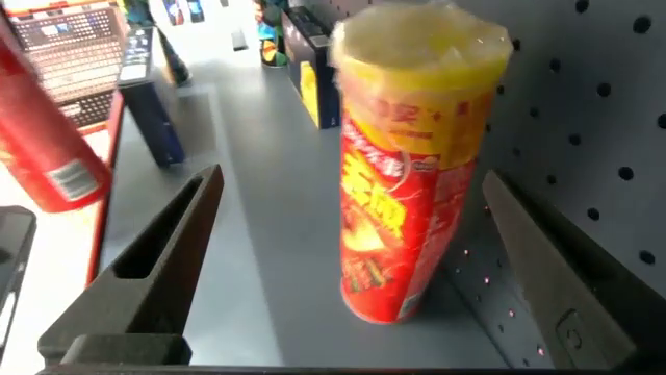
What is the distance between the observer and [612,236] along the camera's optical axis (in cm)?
14.9

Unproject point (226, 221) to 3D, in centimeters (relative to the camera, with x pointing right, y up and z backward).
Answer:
(-10.3, -3.6, -34.6)

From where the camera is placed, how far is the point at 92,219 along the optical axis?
0.355 metres

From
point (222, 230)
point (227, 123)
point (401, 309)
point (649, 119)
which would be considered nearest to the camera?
point (649, 119)

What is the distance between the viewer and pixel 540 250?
0.292 feet

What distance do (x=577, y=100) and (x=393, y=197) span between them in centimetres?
8.9

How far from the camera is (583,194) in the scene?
156 millimetres

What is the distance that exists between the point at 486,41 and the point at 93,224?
1.253 feet

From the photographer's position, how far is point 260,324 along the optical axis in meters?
0.270

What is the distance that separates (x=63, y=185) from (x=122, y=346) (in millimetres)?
273

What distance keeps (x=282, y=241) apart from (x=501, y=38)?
0.250 metres

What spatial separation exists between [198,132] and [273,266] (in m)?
0.238

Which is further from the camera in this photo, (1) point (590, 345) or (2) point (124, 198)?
(2) point (124, 198)

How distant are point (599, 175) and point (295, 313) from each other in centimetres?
22.0

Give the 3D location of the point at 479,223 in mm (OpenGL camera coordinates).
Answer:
(102, -26, -234)

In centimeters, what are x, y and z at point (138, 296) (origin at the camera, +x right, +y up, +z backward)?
(-3.9, -2.3, -7.2)

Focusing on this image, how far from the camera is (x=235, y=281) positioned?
11.71 inches

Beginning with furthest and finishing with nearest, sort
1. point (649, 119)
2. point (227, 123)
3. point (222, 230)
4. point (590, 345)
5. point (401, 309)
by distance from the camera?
point (227, 123) → point (222, 230) → point (401, 309) → point (649, 119) → point (590, 345)

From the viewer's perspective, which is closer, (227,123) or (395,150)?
(395,150)

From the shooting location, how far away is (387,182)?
0.533 feet

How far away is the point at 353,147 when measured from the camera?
6.64 inches

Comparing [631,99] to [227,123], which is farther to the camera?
[227,123]

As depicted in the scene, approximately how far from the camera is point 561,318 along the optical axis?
8.2 centimetres
